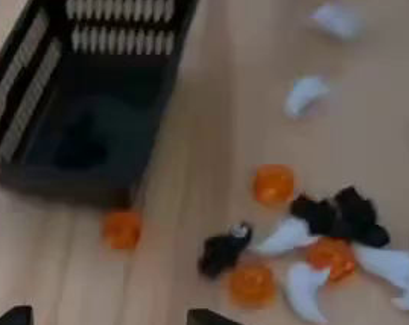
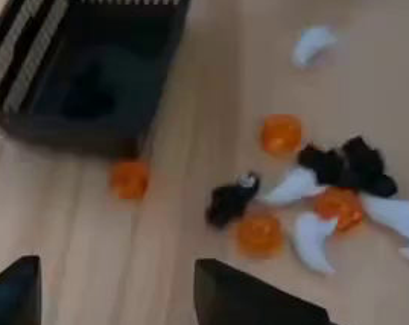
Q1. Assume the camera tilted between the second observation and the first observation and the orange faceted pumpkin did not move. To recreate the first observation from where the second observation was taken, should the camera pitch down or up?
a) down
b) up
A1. b

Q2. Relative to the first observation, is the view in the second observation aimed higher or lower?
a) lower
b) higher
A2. a

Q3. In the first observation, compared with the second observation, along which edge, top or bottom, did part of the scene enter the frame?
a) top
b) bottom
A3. a

